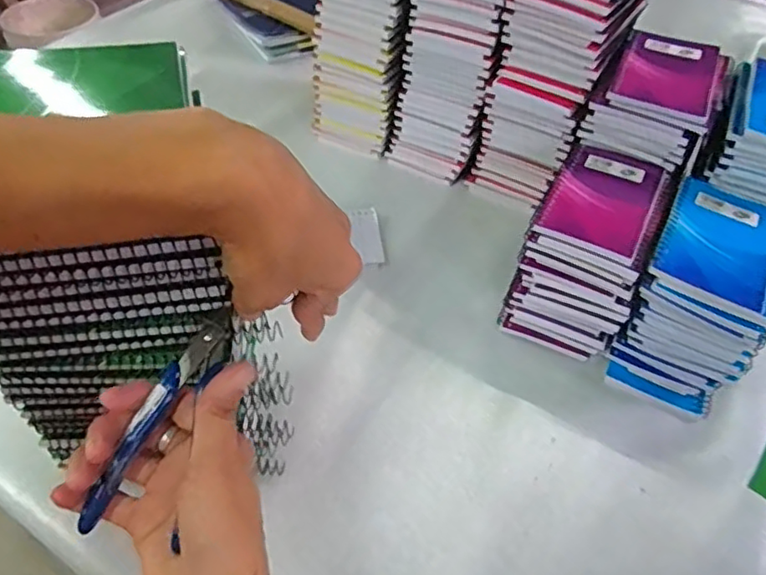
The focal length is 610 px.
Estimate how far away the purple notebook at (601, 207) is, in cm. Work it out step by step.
Edge pixels: (553, 183), (659, 225)
Physical size ≈ 9.6 cm
Apparent size = √((659 - 553)² + (225 - 183)²) = 114 px
Depth = focal length · physical size / apparent size = 610 · 9.6 / 114 = 51.4 cm
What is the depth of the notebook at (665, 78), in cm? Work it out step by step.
Edge pixels: (620, 63), (716, 91)
Physical size ≈ 8.9 cm
Apparent size = √((716 - 620)² + (91 - 63)²) = 100 px
Depth = focal length · physical size / apparent size = 610 · 8.9 / 100 = 54.3 cm
